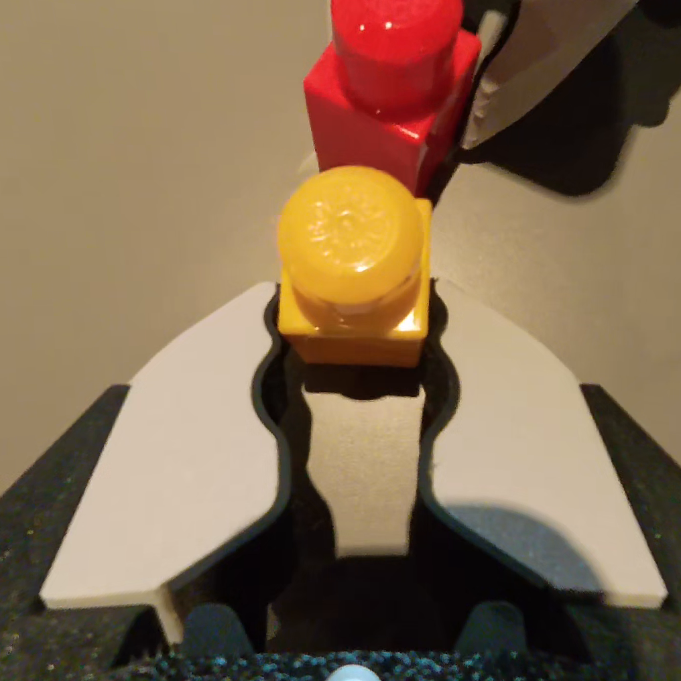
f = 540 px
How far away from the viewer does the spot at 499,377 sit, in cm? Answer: 9.6
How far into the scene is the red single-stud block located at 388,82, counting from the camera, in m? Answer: 0.110
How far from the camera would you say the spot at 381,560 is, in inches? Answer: 5.4
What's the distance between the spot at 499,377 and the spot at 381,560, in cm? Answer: 6.6
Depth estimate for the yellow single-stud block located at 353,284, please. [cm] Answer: 9.5
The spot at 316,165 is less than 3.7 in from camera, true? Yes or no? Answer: no
